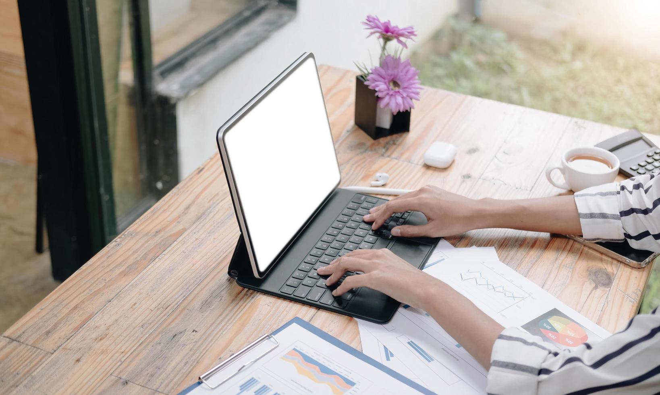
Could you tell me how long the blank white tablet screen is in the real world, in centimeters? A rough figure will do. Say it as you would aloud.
Thirty centimetres

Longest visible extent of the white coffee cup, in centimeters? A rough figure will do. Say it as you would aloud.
Eleven centimetres

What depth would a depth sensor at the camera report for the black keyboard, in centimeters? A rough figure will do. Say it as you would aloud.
One hundred twenty-nine centimetres

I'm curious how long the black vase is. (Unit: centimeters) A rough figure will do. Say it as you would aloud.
Ten centimetres

